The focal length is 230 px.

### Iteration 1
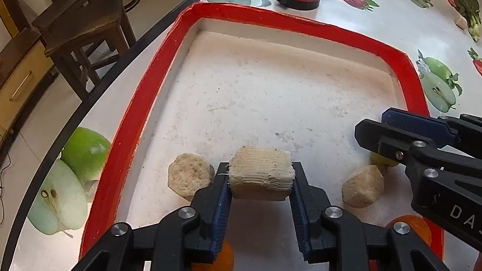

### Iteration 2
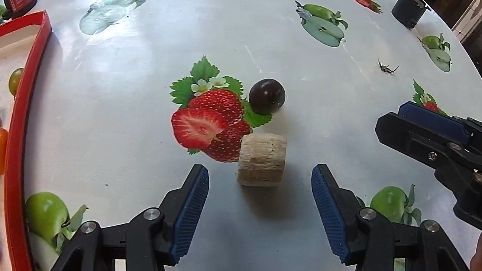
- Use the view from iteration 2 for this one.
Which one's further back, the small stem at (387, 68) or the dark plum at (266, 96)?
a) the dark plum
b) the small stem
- b
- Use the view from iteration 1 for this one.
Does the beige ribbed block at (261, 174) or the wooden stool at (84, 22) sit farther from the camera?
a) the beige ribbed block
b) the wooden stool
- b
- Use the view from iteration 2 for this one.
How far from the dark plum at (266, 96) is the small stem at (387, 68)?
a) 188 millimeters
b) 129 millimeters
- a
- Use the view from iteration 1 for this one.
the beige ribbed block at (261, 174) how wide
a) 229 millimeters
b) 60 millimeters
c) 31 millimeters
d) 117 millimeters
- c
